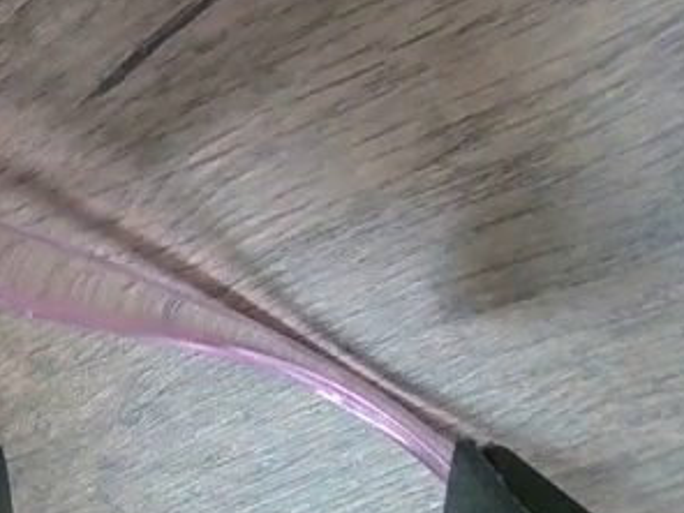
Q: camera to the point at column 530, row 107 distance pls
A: about 4.2 inches
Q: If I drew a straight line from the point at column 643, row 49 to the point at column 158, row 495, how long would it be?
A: about 3.6 inches
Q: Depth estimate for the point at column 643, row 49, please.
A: about 4.0 inches
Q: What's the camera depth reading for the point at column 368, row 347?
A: about 4.8 inches
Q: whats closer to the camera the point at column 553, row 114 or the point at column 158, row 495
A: the point at column 553, row 114
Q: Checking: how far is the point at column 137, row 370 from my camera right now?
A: about 5.0 inches
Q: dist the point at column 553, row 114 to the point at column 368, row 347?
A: about 1.5 inches
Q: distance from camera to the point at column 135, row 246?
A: about 4.7 inches
